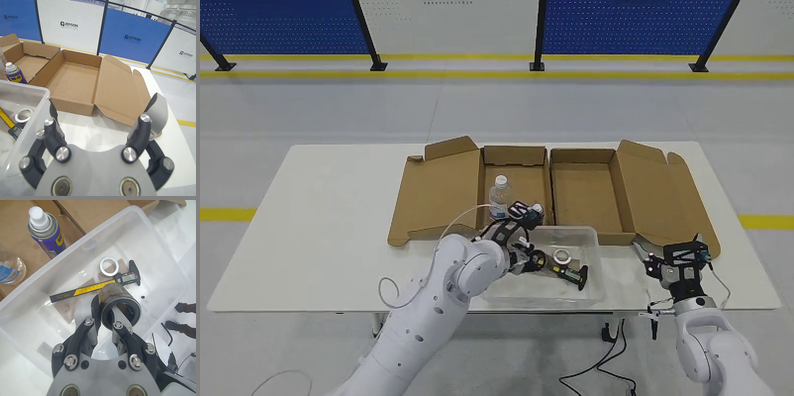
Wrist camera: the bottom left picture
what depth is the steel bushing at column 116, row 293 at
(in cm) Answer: The steel bushing at column 116, row 293 sits about 12.3 centimeters away.
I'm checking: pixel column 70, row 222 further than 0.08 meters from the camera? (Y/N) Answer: Y.
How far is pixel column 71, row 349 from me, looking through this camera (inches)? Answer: It's 2.7 inches away.
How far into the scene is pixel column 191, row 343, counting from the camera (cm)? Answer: 109.3 centimeters.
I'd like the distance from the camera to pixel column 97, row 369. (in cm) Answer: Looks like 5.5 centimeters.
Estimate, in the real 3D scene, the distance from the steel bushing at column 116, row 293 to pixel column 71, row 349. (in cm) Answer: Close to 8.5 centimeters.
